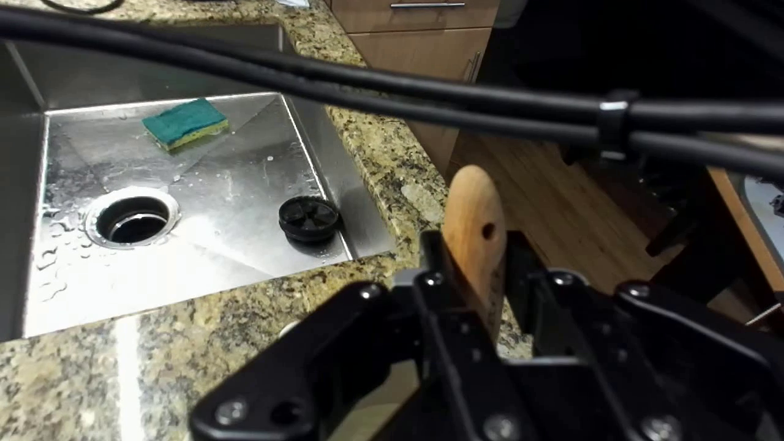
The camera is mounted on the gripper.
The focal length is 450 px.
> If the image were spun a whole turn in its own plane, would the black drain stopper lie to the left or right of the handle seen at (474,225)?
left
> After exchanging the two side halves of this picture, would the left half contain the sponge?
no
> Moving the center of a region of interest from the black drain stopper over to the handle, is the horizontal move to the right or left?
right
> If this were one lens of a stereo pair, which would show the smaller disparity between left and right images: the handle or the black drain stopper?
the black drain stopper
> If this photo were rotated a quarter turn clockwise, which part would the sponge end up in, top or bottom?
top
